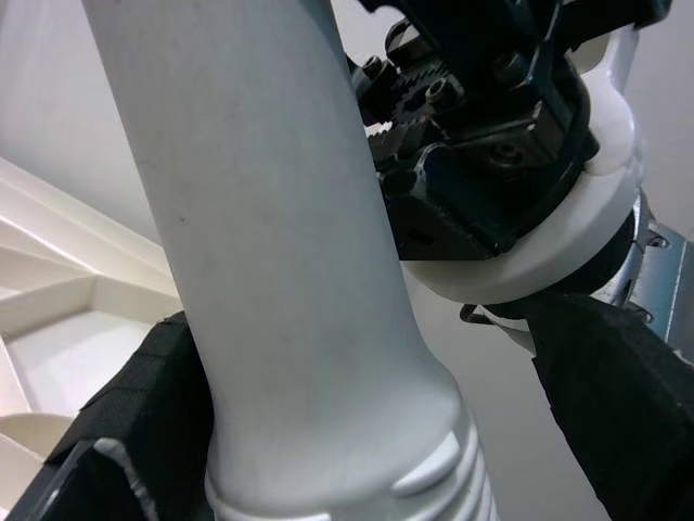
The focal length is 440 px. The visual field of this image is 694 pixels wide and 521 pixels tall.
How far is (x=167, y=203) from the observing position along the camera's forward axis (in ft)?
0.213

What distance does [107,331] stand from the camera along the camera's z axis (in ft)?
1.141

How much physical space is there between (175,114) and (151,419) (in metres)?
0.043

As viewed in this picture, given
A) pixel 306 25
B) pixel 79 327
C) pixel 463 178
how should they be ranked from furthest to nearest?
pixel 79 327 → pixel 463 178 → pixel 306 25

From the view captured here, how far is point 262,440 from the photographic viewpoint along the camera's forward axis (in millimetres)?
66

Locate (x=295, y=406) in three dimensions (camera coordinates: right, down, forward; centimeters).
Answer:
(-0.9, 2.1, 6.5)

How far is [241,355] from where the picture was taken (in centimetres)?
6.8

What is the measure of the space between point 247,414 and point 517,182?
0.071 m

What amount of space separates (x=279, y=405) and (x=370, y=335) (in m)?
0.017

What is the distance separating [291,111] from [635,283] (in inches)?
4.79

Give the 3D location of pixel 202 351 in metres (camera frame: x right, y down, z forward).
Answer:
(-0.023, 0.014, 0.068)

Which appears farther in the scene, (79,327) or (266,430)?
(79,327)

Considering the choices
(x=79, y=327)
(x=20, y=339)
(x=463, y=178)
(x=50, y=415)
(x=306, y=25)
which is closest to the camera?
(x=306, y=25)

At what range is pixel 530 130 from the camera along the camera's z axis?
0.261 feet

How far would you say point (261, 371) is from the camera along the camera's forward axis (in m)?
0.067

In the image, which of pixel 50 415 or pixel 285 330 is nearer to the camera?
pixel 285 330

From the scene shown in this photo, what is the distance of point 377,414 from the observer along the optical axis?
6.7 centimetres

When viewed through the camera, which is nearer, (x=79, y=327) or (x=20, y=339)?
(x=20, y=339)

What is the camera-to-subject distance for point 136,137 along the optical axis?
64 millimetres

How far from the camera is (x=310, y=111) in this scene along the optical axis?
63mm

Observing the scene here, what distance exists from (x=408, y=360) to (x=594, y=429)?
0.033 m

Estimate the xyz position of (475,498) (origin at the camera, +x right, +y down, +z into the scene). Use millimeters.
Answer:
(20, 38, 71)

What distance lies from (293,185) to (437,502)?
51 mm
